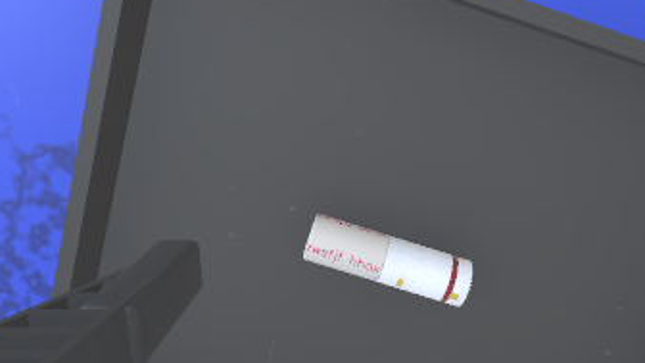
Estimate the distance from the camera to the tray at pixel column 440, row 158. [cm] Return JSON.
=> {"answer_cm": 15.0}
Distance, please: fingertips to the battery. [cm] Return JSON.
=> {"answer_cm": 2.9}
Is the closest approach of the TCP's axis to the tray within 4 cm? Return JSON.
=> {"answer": true}
